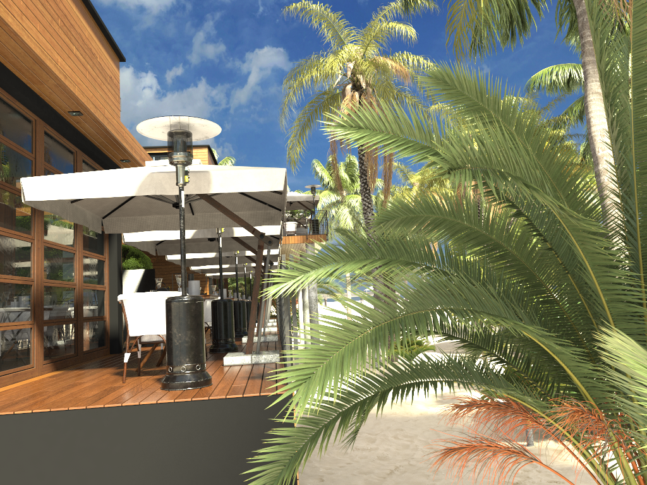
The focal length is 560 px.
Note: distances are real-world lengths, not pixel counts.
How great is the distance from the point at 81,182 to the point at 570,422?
4.37 m

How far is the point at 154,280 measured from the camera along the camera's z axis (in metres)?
10.3

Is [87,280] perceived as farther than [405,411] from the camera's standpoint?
No

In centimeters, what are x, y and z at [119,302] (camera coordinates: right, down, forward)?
(-204, 71, 562)

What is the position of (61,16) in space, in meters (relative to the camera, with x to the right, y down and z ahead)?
(-3.16, -2.60, 6.76)

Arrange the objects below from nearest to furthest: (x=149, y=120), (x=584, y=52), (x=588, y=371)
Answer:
(x=588, y=371) → (x=149, y=120) → (x=584, y=52)

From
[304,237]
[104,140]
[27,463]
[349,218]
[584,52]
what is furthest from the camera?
[349,218]

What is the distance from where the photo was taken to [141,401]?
3865 millimetres

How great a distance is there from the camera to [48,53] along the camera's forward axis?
5.36m

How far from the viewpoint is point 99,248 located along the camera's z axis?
8.34m

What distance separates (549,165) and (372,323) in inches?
88.1

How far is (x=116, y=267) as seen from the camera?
28.6 feet

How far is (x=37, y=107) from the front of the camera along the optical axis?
5962 millimetres

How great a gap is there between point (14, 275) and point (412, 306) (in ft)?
14.4

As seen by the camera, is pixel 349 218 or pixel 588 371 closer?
pixel 588 371

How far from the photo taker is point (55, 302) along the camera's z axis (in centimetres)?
658

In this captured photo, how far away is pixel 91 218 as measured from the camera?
6.99m

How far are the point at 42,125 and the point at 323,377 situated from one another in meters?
5.30

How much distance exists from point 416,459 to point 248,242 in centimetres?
494

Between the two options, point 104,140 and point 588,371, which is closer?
point 588,371

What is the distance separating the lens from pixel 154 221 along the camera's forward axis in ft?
24.4

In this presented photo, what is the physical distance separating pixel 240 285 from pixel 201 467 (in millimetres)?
34696

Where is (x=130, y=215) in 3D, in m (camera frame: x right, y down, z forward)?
(-2.55, -0.21, 7.39)
